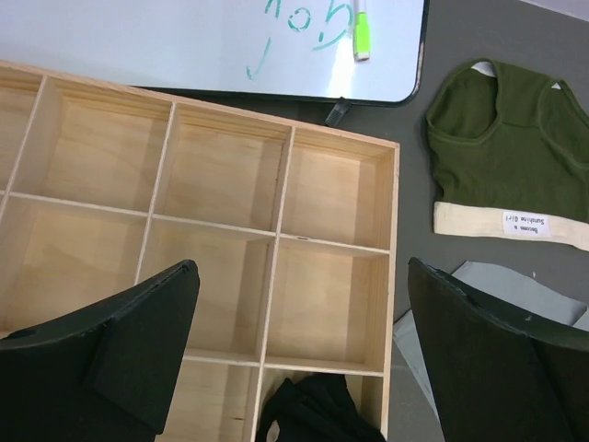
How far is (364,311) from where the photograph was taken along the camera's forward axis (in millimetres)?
366

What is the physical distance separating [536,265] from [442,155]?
17.6 centimetres

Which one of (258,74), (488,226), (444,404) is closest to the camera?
(444,404)

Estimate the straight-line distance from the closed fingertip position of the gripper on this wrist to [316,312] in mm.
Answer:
219

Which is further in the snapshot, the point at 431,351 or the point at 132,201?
the point at 132,201

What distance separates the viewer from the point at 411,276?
0.144 meters

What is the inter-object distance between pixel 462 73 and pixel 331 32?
21.4 centimetres

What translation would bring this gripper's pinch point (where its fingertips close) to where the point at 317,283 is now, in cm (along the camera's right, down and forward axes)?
(1.7, 4.3, 21.4)

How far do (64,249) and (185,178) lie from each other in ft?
0.410

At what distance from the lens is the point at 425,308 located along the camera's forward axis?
127 mm

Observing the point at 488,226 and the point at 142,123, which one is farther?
the point at 488,226

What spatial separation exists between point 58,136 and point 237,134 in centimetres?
17.0

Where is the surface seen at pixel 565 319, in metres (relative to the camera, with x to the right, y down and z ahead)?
(0.313, 0.116, 0.418)

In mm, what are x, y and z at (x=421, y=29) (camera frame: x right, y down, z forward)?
(120, -187, 347)

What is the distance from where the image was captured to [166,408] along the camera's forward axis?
0.379 ft

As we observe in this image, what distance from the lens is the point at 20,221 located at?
0.301m

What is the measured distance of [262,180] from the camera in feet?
1.226

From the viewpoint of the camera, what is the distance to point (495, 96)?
46.2 cm

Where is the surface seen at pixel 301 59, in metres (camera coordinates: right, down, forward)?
(0.002, -0.156, 0.345)

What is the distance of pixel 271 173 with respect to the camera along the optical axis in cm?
37.7

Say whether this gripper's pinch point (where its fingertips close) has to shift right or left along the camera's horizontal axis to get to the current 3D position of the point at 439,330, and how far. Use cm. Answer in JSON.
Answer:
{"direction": "right", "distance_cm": 4.4}

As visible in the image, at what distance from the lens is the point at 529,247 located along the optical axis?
43.1 cm

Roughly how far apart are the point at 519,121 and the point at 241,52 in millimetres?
362

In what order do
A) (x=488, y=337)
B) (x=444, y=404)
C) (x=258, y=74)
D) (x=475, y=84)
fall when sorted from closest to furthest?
(x=488, y=337) < (x=444, y=404) < (x=258, y=74) < (x=475, y=84)

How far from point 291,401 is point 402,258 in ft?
0.612

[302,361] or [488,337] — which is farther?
[302,361]

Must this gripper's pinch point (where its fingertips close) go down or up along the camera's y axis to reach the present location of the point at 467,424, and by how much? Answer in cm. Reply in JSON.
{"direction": "down", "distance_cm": 3.5}
